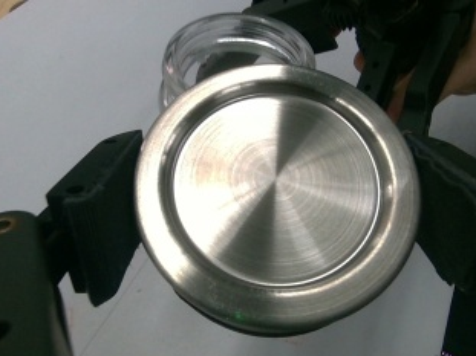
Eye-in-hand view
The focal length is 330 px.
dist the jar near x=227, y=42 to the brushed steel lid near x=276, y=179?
10.4 cm
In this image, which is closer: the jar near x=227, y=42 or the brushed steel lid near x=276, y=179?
The brushed steel lid
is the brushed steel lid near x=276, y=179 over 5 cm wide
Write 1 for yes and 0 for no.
1
